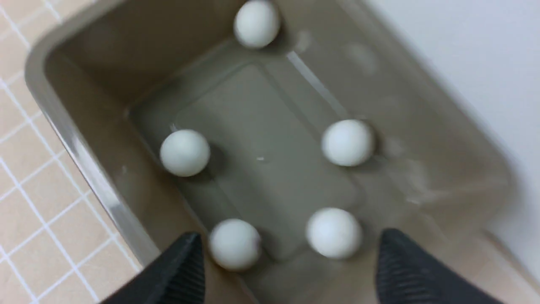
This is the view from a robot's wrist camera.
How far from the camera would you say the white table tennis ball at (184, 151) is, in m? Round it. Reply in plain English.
From the lens, the white table tennis ball at (184, 151) is about 0.32m away.
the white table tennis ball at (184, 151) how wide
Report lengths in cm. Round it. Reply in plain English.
The span of the white table tennis ball at (184, 151) from edge to edge is 4cm.
